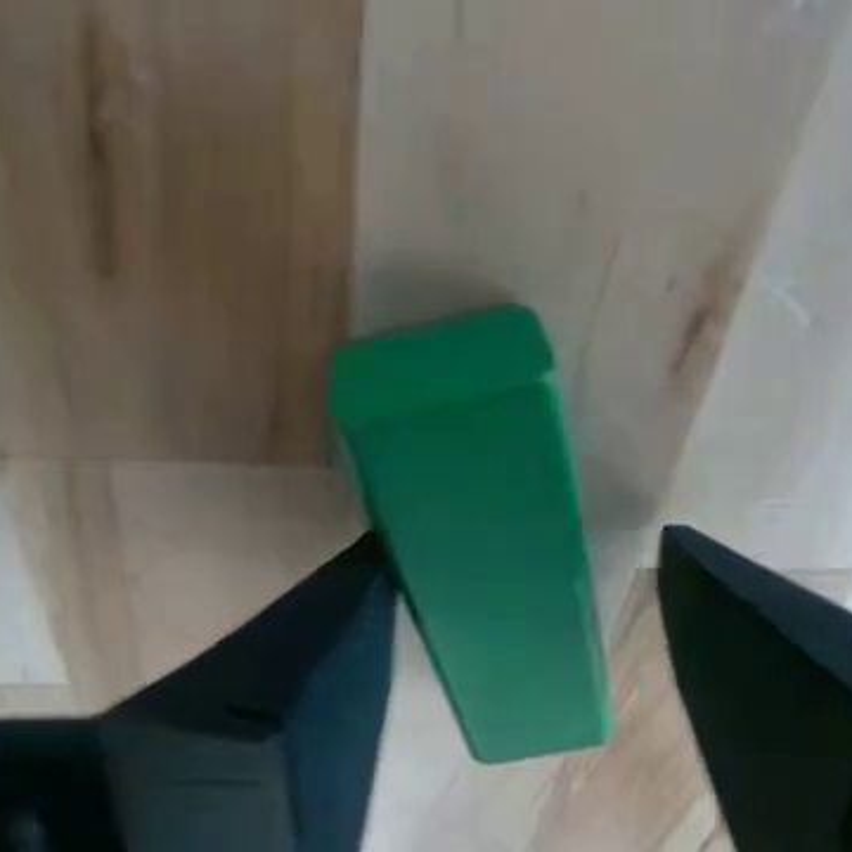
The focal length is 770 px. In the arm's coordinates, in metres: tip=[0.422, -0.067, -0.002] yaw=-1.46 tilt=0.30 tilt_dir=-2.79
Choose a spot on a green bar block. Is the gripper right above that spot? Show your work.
Green bar block: pixel (441, 389)
Spot straight below the gripper: (539, 556)
Gap right in the picture ≈ -0.013 m
Gap up in the picture ≈ 0.036 m
Picture right, in the arm's axes = (cos(yaw), sin(yaw)) = (cos(-1.46), sin(-1.46)) = (0.111, -0.994)
Picture up, in the arm's axes = (-sin(yaw), cos(yaw)) = (0.994, 0.111)
Move = gap right × picture right + gap up × picture up = -0.013 × (0.111, -0.994) + 0.036 × (0.994, 0.111) = (0.034, 0.017) m
New position = tip + move = (0.422, -0.067) + (0.034, 0.017) = (0.456, -0.050) m
Length of the move = √(0.034² + 0.017²) = 0.038 m
Lined up (within 0.02 m)? 0.038 ≥ 0.02, so no
